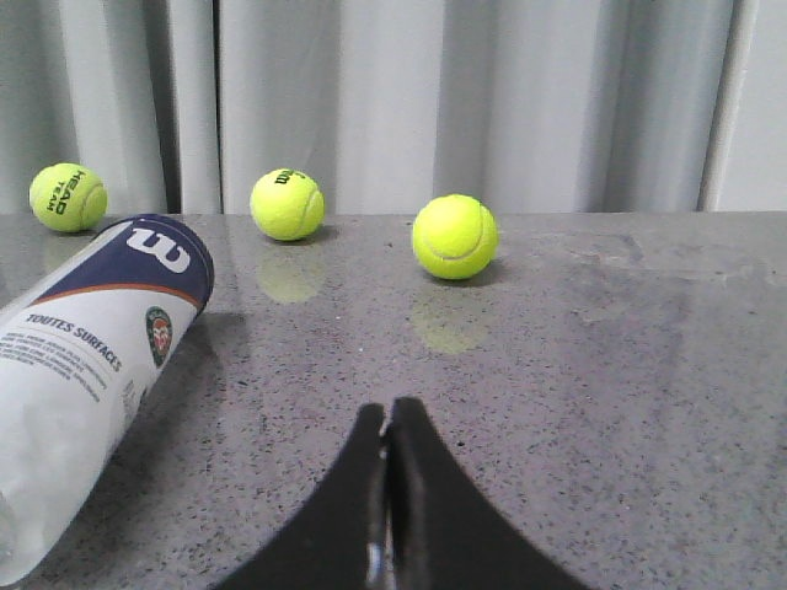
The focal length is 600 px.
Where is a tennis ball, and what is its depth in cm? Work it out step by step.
Position in the image: (455, 230)
Edges: (412, 236), (497, 236)
Span in pixels = 497 − 412 = 85 px
Real span ≈ 6.4 cm
Distance = focal length × real span ÷ span in pixels = 600 × 6.4 ÷ 85 = 45.2 cm
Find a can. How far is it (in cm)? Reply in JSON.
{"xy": [91, 337], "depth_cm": 24.3}
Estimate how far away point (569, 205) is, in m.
0.675
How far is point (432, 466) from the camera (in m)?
0.087
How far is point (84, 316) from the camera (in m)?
0.250
